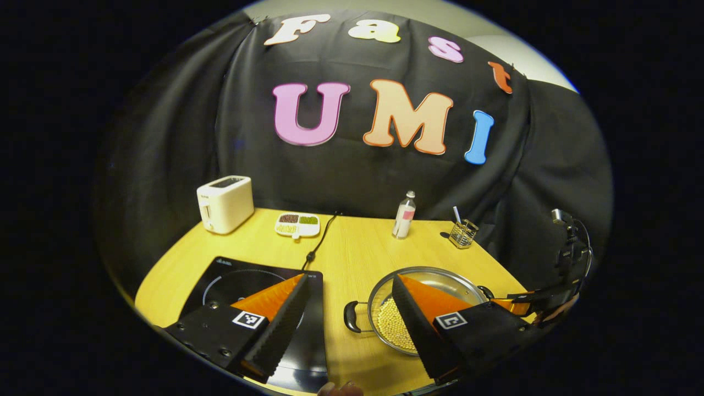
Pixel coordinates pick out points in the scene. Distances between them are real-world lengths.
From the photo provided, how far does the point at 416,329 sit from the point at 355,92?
713 mm

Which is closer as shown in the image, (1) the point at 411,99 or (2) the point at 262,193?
(1) the point at 411,99

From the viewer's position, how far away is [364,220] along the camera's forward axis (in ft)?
2.321

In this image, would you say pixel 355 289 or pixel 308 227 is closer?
pixel 355 289

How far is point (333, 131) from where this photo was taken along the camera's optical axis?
0.600m

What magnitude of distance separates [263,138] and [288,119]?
0.143 meters

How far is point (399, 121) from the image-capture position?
56.5 centimetres

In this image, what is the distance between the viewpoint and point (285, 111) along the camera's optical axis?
1.884 ft

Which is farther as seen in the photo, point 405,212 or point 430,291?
point 405,212

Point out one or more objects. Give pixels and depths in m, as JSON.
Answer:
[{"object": "induction cooktop", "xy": [241, 274], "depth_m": 0.285}]

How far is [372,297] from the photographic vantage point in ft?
0.809

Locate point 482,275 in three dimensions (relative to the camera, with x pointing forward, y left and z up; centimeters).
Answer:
(41.8, -42.9, -27.8)

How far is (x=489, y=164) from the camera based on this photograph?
2.064ft

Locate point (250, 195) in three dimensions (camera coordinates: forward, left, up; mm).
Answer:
(596, 395, 27)

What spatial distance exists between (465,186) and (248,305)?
2.834 ft

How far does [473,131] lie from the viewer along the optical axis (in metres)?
0.563

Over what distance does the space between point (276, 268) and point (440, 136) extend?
2.364ft

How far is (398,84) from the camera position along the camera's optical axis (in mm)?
503
